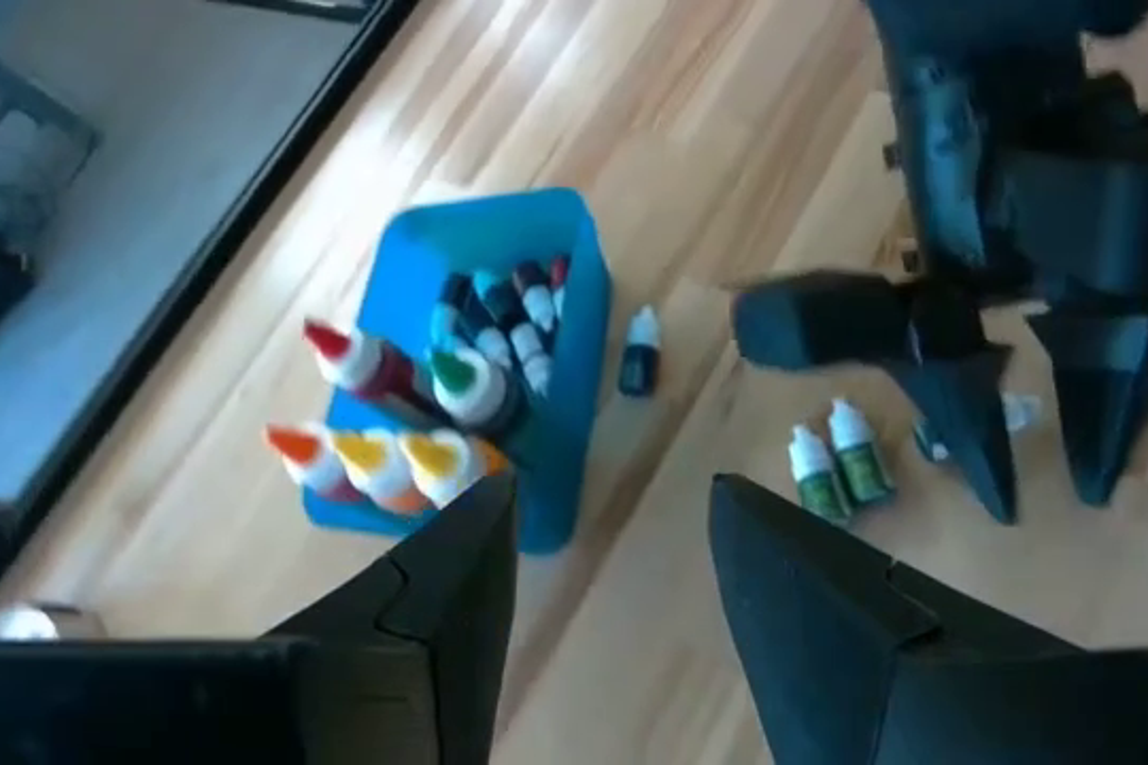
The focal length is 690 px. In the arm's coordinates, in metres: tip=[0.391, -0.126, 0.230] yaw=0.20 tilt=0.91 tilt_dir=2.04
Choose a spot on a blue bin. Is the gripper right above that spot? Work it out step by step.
Blue bin: at (490, 232)
Spot straight below the gripper: (756, 673)
Error right in the image ≈ -0.112 m
Error up in the image ≈ 0.233 m
Image right, in the arm's axes = (cos(yaw), sin(yaw)) = (cos(0.20), sin(0.20)) = (0.980, 0.199)
Image up, in the arm's axes = (-sin(yaw), cos(yaw)) = (-0.199, 0.980)
Move = error right × image right + error up × image up = -0.112 × (0.980, 0.199) + 0.233 × (-0.199, 0.980) = (-0.156, 0.206) m
Target = tip + move = (0.391, -0.126) + (-0.156, 0.206) = (0.235, 0.080) m
Distance to move = √((-0.156)² + 0.206²) = 0.258 m
Lined up (within 0.02 m)? 0.258 ≥ 0.02, so no
